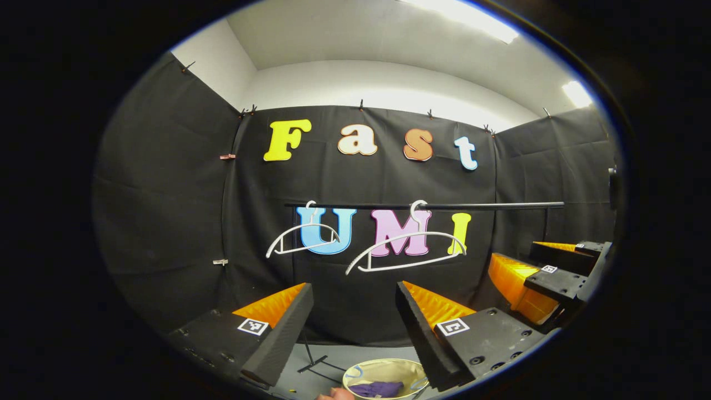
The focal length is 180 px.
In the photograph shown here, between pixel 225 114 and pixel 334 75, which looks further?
pixel 334 75

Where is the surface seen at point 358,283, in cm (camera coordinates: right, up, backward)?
(1.9, -49.6, -88.5)

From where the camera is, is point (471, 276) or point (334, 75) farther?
point (334, 75)

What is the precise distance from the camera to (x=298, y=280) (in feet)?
2.978

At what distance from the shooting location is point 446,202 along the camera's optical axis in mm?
858

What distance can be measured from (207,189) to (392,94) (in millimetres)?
1554

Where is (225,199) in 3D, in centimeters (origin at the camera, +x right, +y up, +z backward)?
(-78.5, 2.8, -87.3)

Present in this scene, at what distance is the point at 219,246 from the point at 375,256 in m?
0.931

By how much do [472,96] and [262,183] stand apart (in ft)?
6.803

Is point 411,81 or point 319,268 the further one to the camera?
point 411,81

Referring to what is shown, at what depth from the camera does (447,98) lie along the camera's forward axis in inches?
47.13

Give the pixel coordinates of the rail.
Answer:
[489, 206]

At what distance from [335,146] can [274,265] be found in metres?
0.865

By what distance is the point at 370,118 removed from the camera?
3.170 ft

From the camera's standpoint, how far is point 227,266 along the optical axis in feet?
2.805

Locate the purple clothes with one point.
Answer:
(378, 388)

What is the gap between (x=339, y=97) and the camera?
0.997 metres

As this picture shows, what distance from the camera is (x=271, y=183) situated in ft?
3.031

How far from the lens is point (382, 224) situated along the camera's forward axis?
90.9 cm
